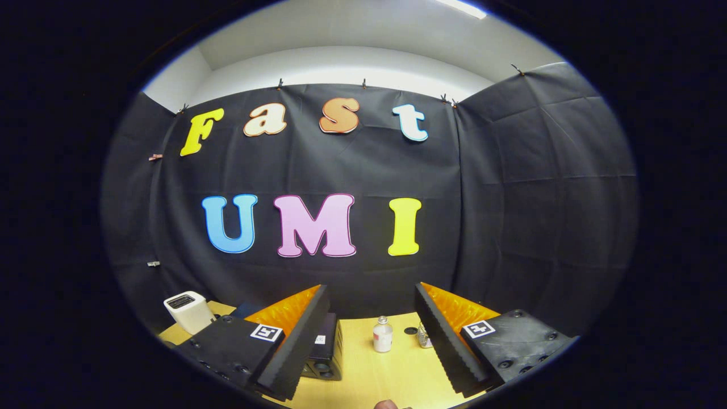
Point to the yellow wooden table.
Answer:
(375, 375)

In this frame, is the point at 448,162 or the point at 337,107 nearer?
the point at 337,107

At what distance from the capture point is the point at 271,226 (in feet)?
2.462

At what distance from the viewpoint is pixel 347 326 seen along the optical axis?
23.62 inches

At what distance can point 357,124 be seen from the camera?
2.736 ft

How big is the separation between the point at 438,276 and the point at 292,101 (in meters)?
1.354

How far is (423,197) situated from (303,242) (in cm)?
62.5

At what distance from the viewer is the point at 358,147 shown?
83.6cm

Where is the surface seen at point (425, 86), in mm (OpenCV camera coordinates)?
(384, -975, 939)

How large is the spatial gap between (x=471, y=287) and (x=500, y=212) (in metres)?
0.505

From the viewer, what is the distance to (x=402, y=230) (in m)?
0.884

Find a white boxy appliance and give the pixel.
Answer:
[189,311]

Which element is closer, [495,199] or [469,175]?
[495,199]

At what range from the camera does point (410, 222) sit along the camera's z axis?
2.931ft

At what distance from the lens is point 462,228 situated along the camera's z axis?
93.7 cm

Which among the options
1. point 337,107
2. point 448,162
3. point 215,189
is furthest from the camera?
point 448,162

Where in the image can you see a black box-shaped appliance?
(328, 349)

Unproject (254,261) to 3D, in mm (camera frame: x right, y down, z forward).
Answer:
(-533, 265, 723)

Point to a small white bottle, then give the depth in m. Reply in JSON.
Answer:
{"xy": [383, 335], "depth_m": 0.437}

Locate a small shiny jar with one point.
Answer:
[423,336]

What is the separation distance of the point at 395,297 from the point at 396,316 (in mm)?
212

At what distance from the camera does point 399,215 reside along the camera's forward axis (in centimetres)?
88.1
